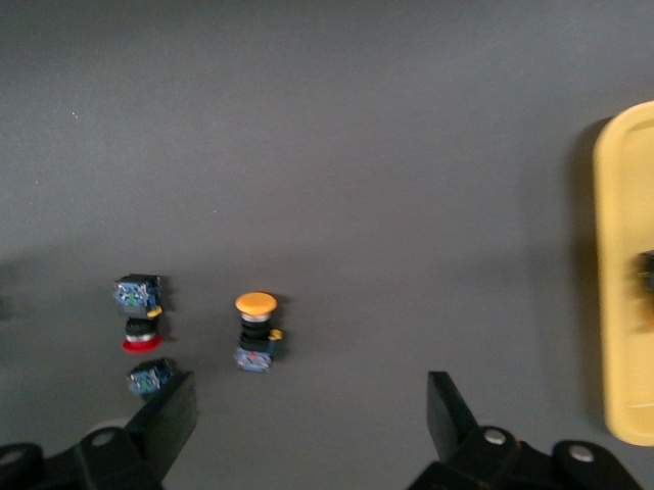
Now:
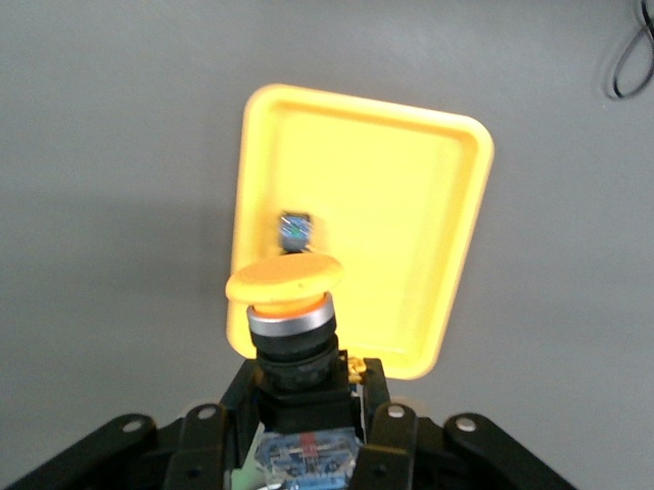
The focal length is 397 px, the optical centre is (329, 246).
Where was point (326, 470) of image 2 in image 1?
out of view
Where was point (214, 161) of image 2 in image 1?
[540, 221]
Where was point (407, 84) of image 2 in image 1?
out of view
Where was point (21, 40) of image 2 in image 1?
[304, 168]
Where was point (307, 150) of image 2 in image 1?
out of view
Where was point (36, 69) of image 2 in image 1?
[322, 193]
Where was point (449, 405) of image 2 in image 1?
out of view
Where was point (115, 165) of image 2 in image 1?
[424, 265]
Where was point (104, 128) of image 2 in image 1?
[405, 228]
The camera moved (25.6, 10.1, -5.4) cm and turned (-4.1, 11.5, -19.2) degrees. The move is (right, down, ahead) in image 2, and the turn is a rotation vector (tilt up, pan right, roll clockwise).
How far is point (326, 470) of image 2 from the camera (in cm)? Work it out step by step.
Same point in image 1: out of view, so can't triangulate
Depth by eye ≈ 13.6 cm
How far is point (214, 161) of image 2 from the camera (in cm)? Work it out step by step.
Same point in image 1: (540, 221)
Lens distortion: small
With the camera's turn undone = (540, 221) rotated by (4.1, -11.5, 19.2) degrees = (449, 249)
Shift in x = 449 - 214 = 235 px
Pixels from centre = 449 - 329 = 120 px
Depth = (focal length · move right - pixels from centre · move ahead) / shift = (397 · 25.6 - 120 · (-5.4)) / 235 = (10163.2 - (-648)) / 235 = 10811.2 / 235 = 46.0 cm
